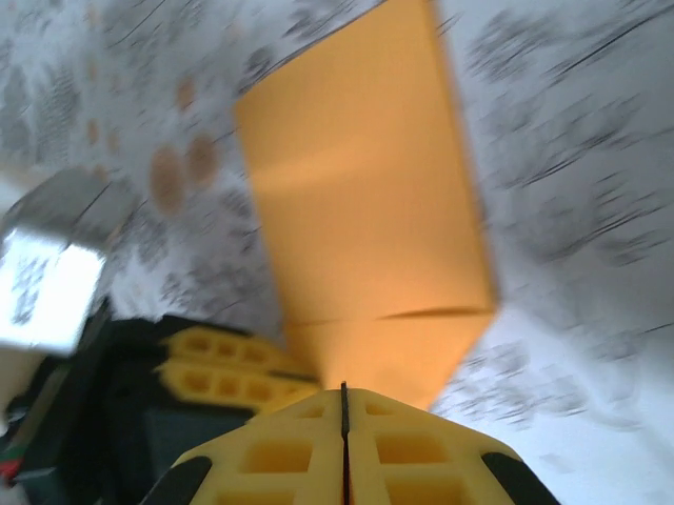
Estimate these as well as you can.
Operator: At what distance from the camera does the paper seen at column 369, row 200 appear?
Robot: 5.7in
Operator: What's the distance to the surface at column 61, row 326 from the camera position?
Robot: 4.6in
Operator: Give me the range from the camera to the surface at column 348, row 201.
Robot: 6.0in
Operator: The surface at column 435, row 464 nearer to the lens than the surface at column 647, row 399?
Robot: Yep
